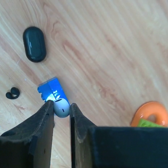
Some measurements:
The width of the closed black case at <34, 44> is four centimetres.
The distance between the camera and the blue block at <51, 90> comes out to twenty-nine centimetres.
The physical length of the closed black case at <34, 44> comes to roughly seven centimetres.
